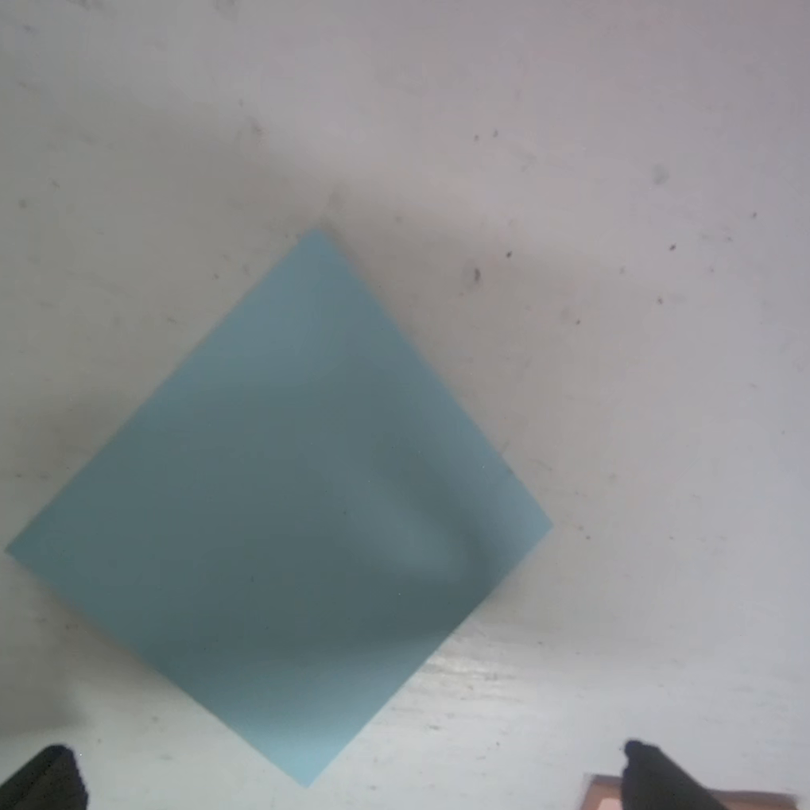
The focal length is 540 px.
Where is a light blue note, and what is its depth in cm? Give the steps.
Pixel: (277, 512)
Opposite edges: (155, 669), (435, 374)
Span in the image = sqrt((435 - 155)**2 + (669 - 374)**2) = 407 px
Physical span ~ 8.0 cm
Depth = focal length * physical span / span in the image = 540 * 8.0 / 407 = 10.6 cm
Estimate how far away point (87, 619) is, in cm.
10.5
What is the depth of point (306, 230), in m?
0.098
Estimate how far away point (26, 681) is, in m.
0.105
